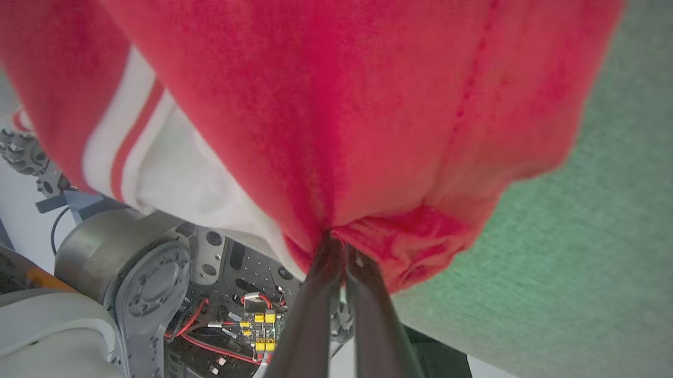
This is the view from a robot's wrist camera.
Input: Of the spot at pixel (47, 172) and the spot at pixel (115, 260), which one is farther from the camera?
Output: the spot at pixel (47, 172)
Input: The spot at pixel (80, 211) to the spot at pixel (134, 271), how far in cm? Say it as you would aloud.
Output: eighteen centimetres
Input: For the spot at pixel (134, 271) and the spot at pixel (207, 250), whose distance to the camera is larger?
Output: the spot at pixel (207, 250)
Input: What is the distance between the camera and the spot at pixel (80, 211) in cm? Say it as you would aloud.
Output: thirty-six centimetres
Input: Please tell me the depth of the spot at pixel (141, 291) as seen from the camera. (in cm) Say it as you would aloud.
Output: thirty centimetres
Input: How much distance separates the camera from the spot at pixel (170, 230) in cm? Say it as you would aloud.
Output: thirty-one centimetres
